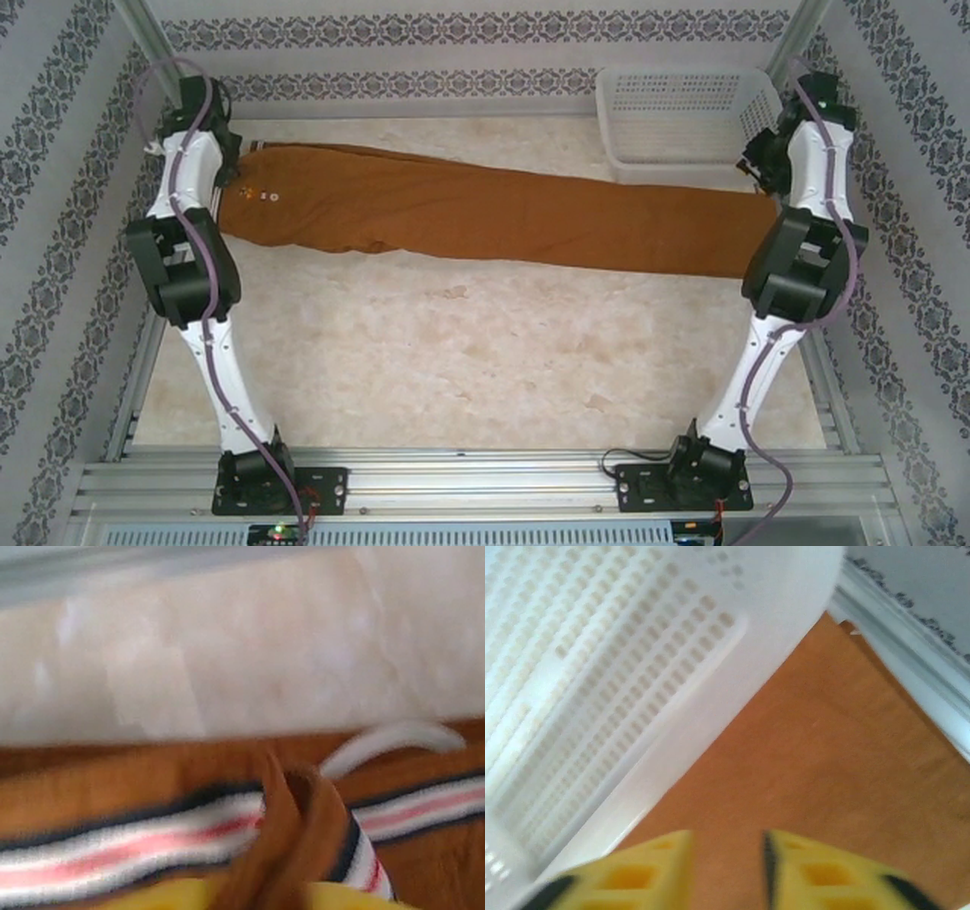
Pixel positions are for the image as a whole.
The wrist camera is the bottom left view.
| fingertip approach offset of the striped waistband at (19,856) | 2.9cm |
| left/right shift for the striped waistband at (19,856) | 5.4cm left |
